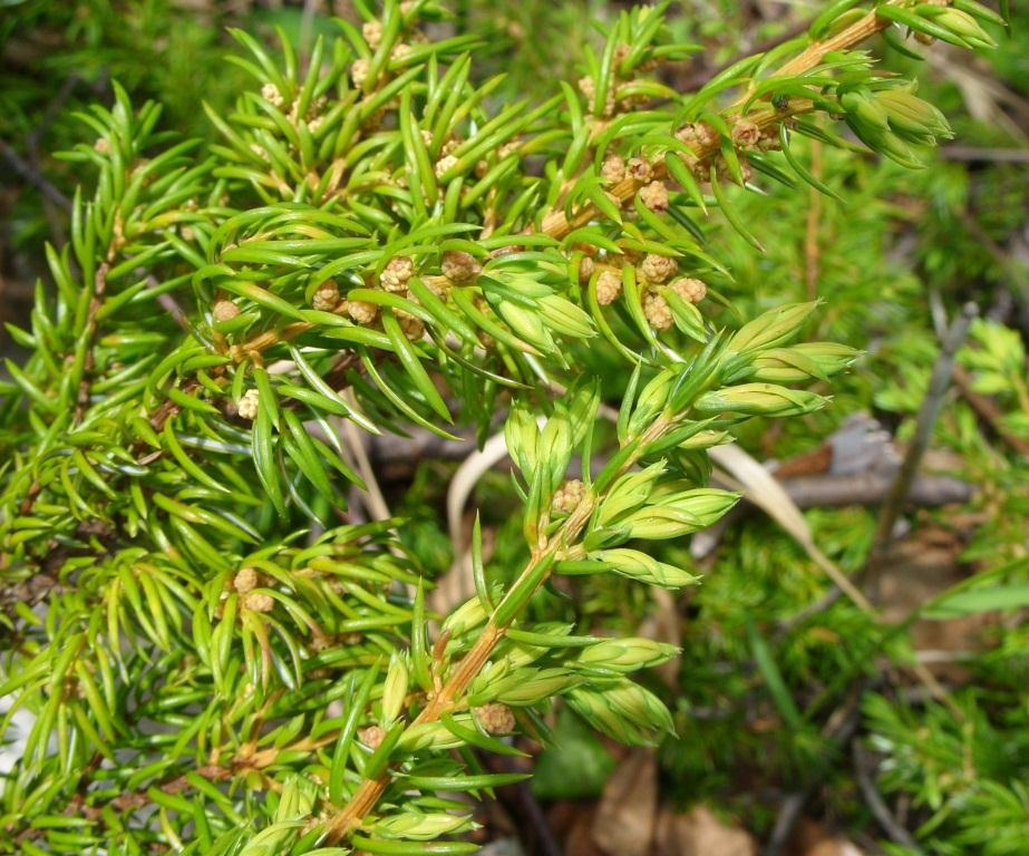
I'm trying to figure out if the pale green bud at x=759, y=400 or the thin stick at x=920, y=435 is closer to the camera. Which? pale green bud
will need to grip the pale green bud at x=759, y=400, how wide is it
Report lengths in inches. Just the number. 0.1
